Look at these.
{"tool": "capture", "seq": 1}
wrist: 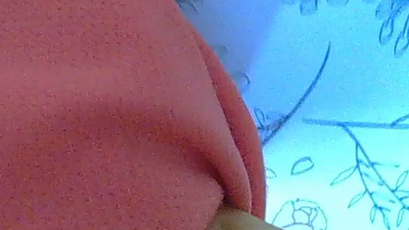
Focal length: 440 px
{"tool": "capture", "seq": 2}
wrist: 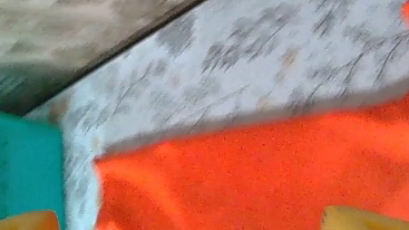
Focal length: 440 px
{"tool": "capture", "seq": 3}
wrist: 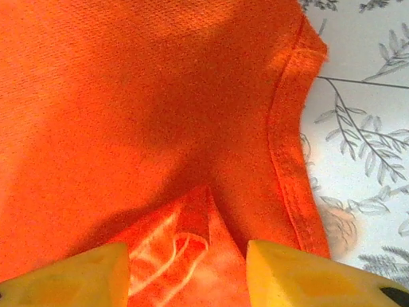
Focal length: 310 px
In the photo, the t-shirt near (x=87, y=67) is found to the left of the gripper.
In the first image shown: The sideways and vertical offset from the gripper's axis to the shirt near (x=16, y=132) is 1.3 inches to the left and 1.0 inches up.
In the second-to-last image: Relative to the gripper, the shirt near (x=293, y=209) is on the right.
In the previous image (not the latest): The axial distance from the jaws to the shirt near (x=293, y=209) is 6.3 inches.
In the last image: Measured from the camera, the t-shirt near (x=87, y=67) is 5.3 inches away.
